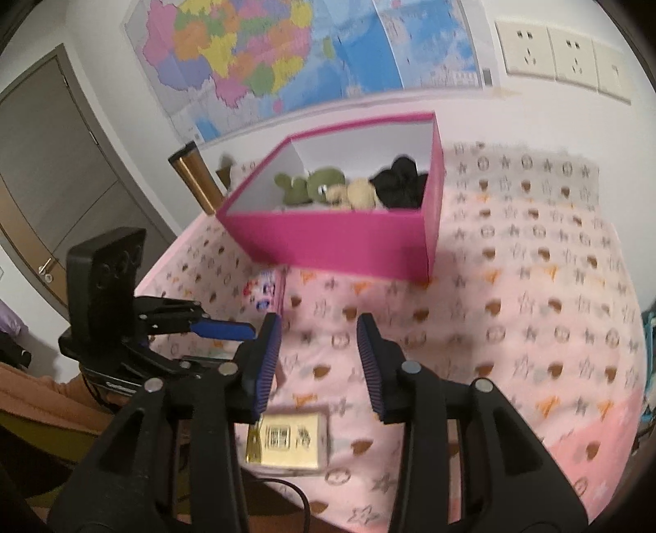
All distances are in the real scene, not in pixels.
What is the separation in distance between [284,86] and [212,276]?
0.398 metres

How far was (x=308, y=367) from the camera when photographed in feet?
0.811

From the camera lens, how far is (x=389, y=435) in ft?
0.556

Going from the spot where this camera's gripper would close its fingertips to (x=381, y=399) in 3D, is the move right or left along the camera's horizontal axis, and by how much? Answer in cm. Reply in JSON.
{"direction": "right", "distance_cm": 1.8}

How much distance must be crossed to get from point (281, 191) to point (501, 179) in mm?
392

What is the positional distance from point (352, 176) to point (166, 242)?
1.424m

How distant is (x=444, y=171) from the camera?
36.3cm

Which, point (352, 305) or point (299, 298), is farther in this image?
point (299, 298)

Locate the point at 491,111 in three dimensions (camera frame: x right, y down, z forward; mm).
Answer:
(265, -223, 271)

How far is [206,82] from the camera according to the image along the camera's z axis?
490mm

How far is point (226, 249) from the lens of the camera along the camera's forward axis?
466 mm

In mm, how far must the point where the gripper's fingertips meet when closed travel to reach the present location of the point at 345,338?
137

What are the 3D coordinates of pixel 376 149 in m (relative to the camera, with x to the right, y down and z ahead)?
(0.102, -0.189, 0.406)

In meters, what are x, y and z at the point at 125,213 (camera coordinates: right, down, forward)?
(-1.149, -0.260, 1.166)

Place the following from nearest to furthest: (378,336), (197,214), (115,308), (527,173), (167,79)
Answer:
(378,336)
(115,308)
(527,173)
(167,79)
(197,214)

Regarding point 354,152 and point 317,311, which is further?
point 354,152

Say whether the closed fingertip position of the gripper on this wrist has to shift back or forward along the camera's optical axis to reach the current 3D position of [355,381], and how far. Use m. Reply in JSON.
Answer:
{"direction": "forward", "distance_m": 0.089}

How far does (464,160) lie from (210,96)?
0.613 m

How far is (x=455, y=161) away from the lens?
352 millimetres

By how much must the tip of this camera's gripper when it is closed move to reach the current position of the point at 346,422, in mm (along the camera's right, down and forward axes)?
(24, 111, 63)

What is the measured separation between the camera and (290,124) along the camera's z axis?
1.625 feet

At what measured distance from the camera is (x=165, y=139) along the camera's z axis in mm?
786

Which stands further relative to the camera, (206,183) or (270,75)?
(206,183)

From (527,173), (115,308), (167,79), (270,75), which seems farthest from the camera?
(167,79)

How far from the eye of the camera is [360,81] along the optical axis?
1.149 feet

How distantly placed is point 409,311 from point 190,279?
0.398m

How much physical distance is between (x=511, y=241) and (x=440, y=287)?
118 mm
